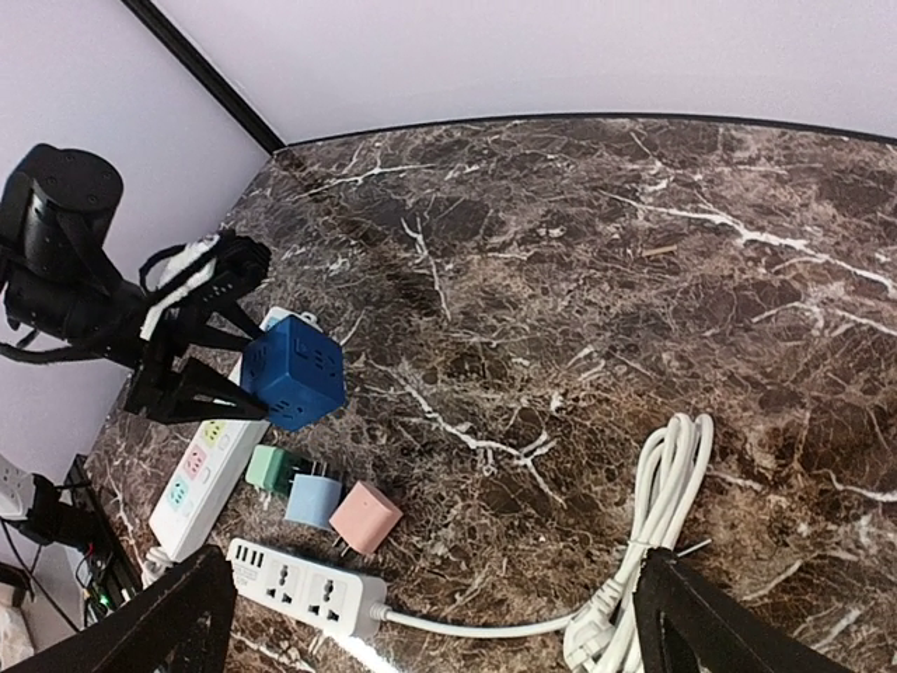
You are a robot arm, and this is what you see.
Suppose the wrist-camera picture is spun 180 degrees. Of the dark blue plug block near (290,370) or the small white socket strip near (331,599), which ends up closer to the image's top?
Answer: the small white socket strip
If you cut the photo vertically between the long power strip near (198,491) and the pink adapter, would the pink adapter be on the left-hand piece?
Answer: no
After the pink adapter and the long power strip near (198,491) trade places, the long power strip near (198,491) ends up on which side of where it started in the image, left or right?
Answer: right
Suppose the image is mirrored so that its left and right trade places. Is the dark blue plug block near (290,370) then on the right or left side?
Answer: right
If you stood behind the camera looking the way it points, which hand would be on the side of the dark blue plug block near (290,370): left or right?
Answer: left
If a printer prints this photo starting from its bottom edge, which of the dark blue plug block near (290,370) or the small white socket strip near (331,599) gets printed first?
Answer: the small white socket strip
